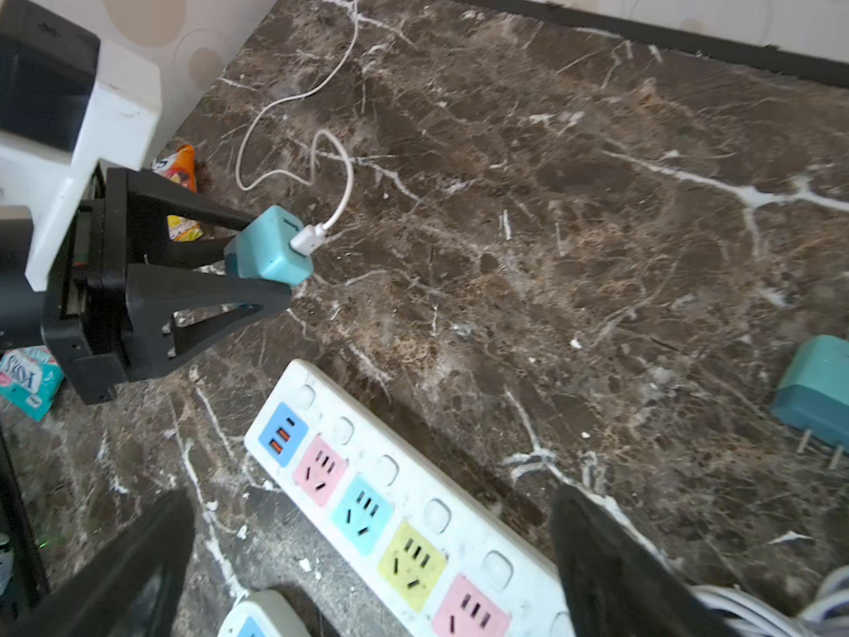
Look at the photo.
**A tool is carried from the teal adapter at (261,255) straight over to the multicoloured power strip at (457,576). Does it head left or right in the picture?**
Right.

**Which sits closer to the frame's left border: the multicoloured power strip at (457,576) or the teal adapter at (261,255)?**
The teal adapter.

